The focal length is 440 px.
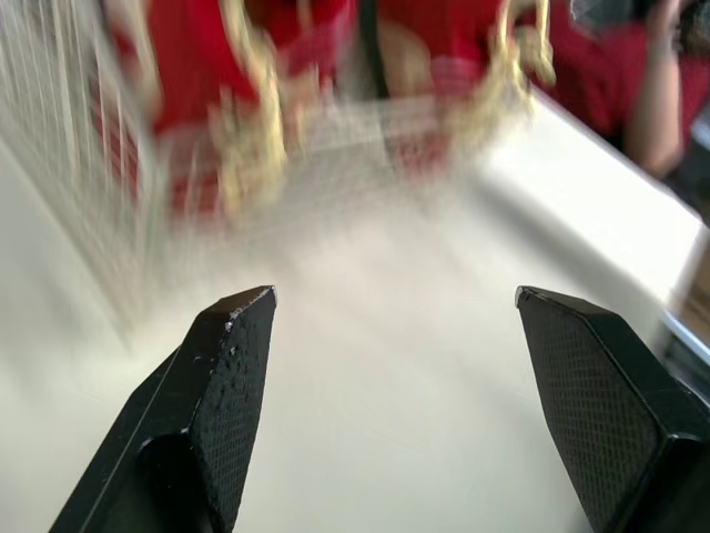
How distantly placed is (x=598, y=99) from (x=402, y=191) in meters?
0.743

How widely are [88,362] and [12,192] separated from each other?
97mm

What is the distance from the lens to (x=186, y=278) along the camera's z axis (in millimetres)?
221

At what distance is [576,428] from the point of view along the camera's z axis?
7.4 cm

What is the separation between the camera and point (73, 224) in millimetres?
209

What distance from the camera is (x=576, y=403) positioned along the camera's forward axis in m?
0.074

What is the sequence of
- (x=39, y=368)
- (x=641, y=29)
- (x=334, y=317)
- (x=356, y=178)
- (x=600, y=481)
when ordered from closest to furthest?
(x=600, y=481) < (x=39, y=368) < (x=334, y=317) < (x=356, y=178) < (x=641, y=29)

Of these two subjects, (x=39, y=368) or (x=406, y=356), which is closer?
(x=39, y=368)

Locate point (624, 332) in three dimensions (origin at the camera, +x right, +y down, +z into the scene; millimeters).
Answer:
(43, 11, 70)

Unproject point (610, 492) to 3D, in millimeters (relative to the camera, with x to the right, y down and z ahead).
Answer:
(38, 34, 65)

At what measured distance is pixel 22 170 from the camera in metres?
0.213

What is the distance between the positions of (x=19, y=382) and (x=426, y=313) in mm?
208

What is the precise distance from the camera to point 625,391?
0.202 ft

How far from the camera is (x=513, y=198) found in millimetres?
425

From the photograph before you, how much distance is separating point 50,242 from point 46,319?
40 mm

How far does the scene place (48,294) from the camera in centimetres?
18.9

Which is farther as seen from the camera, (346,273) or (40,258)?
(346,273)

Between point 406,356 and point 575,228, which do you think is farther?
point 575,228

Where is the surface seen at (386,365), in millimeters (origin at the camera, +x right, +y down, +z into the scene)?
(16, 55, 238)

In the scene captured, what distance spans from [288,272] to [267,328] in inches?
6.43

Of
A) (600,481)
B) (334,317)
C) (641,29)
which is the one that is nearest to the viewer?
(600,481)

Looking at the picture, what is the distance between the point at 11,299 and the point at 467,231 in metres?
0.299

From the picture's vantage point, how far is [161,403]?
0.196ft
